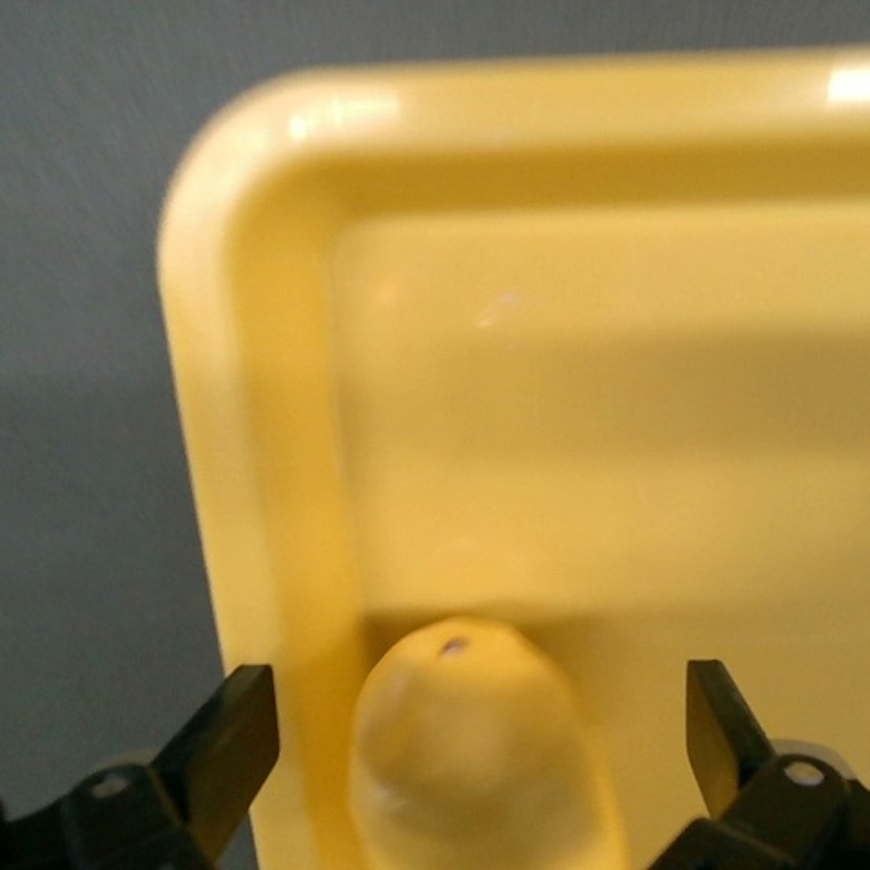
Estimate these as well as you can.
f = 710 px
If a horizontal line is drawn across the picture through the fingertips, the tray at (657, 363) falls above it.
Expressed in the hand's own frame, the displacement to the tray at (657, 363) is 4 centimeters to the right, 8 centimeters up and 1 centimeter forward.
